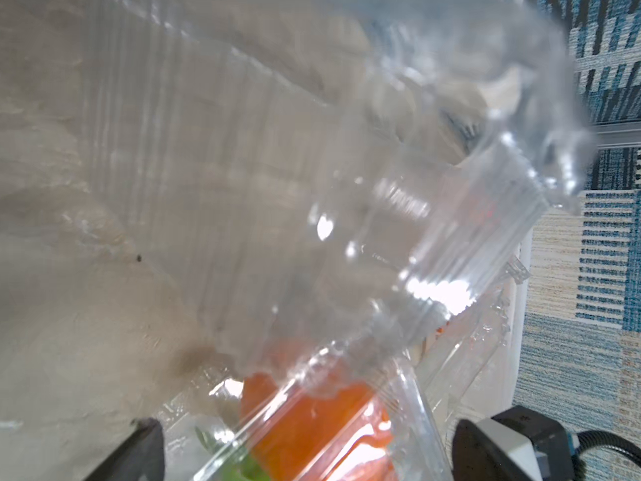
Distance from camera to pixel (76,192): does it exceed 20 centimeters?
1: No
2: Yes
1
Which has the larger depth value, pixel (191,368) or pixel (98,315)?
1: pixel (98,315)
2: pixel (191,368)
2
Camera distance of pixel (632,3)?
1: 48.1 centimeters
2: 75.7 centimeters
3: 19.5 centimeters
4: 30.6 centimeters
4
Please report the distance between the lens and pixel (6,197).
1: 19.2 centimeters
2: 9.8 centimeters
2
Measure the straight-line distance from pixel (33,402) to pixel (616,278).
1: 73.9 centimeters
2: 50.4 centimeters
1
